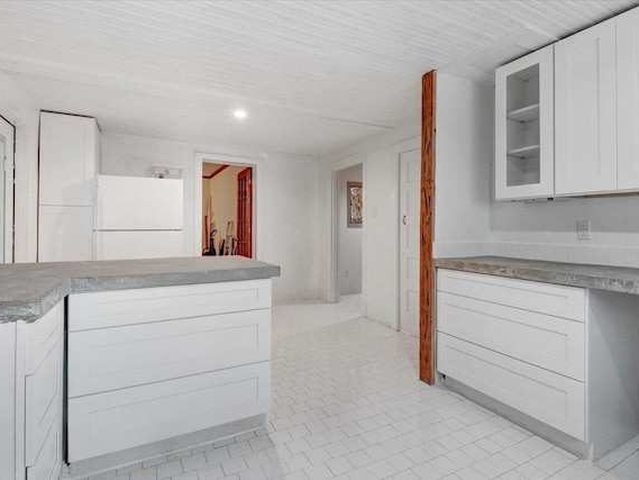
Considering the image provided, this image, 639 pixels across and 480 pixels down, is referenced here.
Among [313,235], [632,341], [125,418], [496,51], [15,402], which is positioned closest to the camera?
[15,402]

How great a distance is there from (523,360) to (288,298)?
147 inches

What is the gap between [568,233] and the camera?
2.30 m

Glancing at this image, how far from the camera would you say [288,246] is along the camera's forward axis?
5.24 metres

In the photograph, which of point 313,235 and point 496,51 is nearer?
point 496,51

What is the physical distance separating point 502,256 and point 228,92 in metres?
2.54

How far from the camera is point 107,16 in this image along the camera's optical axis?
1.87 m

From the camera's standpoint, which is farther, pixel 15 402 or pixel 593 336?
pixel 593 336

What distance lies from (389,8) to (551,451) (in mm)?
2362

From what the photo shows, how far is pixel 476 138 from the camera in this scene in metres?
2.68

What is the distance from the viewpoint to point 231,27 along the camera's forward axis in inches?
78.3

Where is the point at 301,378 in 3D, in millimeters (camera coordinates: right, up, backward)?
(-135, -1022, -2617)

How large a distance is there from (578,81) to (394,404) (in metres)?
2.14

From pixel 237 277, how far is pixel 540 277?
1518mm

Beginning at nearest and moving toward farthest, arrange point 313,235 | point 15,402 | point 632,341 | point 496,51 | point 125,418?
point 15,402 < point 125,418 < point 632,341 < point 496,51 < point 313,235

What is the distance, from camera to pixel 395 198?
3.89 m

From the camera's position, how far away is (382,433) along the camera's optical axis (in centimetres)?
191

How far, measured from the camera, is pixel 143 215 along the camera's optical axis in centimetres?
344

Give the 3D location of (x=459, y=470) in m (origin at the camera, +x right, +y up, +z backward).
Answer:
(0.64, -1.04, -1.62)

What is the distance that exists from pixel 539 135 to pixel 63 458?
300 centimetres

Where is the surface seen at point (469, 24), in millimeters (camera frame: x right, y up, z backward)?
(829, 1190, -1970)

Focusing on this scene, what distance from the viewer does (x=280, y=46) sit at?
7.21 ft

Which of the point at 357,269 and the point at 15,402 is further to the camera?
the point at 357,269
